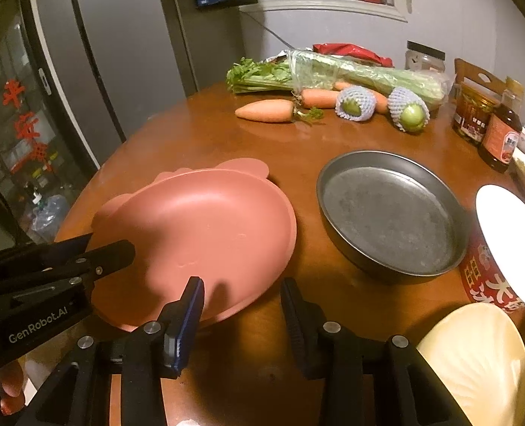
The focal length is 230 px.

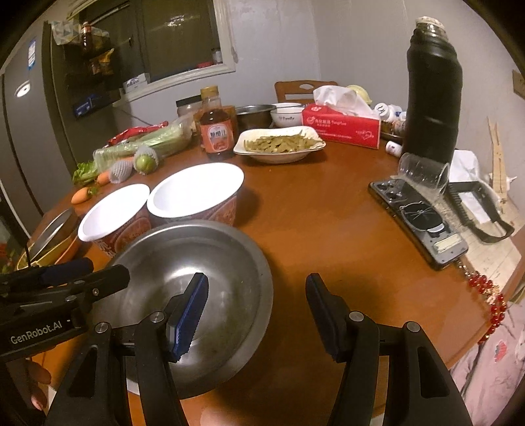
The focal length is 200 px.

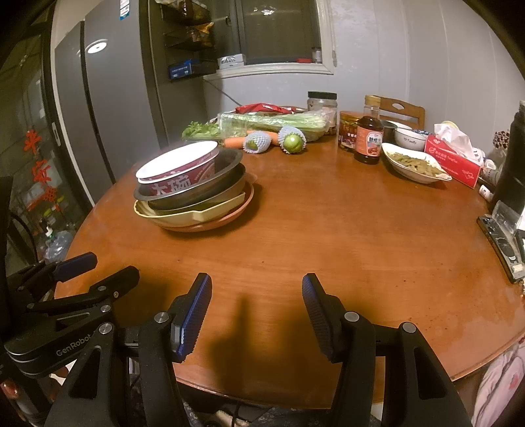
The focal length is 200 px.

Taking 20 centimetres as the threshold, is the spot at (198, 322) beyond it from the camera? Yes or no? no
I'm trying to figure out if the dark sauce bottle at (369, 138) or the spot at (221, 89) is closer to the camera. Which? the dark sauce bottle at (369, 138)
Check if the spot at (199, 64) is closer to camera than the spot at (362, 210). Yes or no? no
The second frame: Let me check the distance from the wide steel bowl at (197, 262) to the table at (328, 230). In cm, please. 13.7 centimetres
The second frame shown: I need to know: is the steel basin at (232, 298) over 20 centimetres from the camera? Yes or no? no
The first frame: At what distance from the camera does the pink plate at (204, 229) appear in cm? 17.8 centimetres
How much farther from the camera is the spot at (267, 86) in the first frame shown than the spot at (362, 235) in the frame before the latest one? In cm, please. 18.3 centimetres
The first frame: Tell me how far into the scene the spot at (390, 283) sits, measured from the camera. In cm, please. 13.7 centimetres
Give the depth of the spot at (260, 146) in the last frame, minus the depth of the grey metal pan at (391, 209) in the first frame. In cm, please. 25.4 centimetres
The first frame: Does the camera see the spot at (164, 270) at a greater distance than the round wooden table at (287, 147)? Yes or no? no
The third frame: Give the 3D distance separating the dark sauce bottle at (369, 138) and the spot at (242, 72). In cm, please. 123.4 centimetres
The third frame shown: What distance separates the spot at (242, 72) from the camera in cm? 112.9 centimetres
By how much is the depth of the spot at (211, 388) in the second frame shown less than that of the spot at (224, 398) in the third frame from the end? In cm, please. 2.6 centimetres
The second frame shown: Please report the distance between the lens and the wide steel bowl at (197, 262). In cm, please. 17.3 centimetres
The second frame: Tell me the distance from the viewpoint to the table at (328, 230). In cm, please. 20.9 centimetres
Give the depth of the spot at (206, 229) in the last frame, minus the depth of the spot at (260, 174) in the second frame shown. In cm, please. -6.5 centimetres
